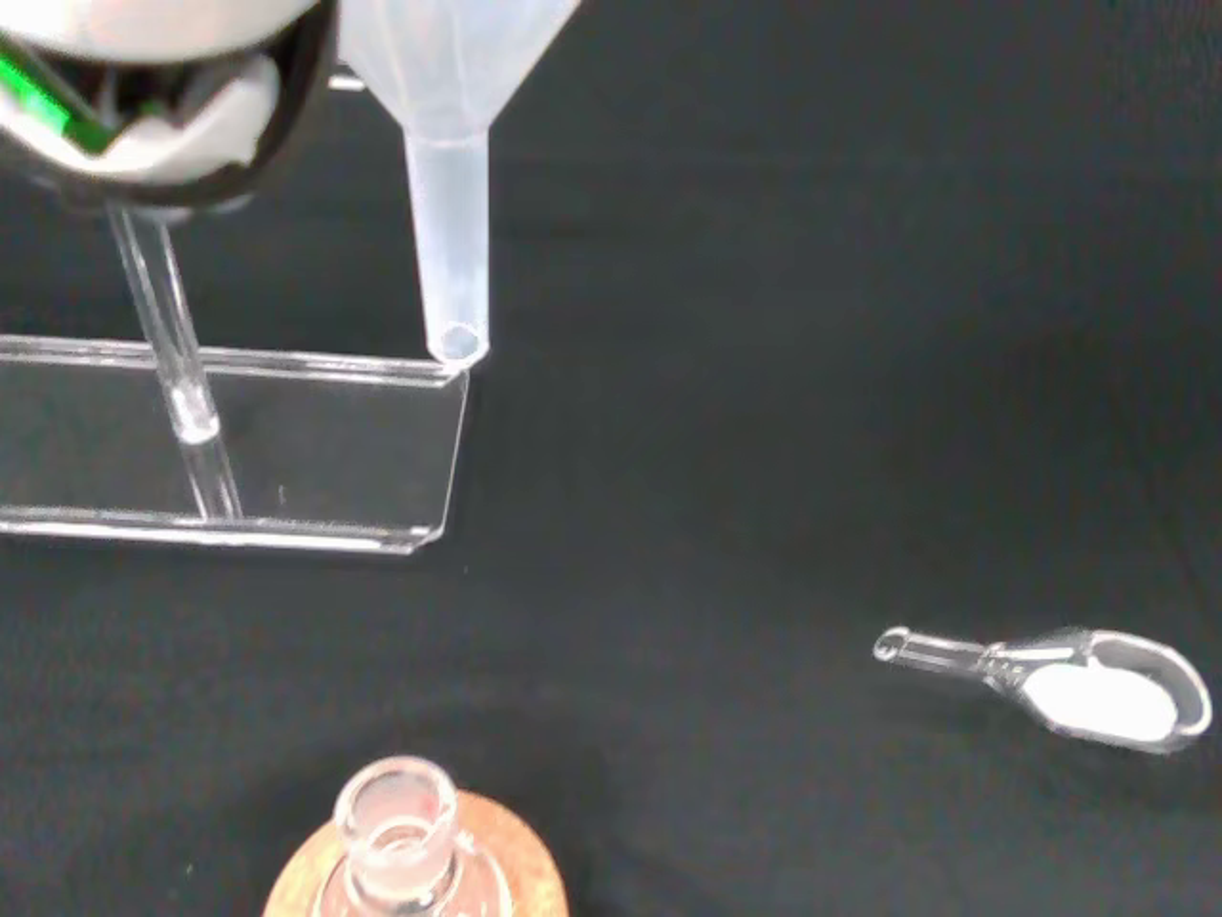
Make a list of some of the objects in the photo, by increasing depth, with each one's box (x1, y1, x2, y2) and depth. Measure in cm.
- clear glass flask: [315, 757, 512, 917], 25.0 cm
- round cork ring: [263, 791, 567, 917], 31.0 cm
- clear spoon with powder: [873, 627, 1212, 755], 38.8 cm
- clear acrylic stand: [0, 208, 468, 554], 45.2 cm

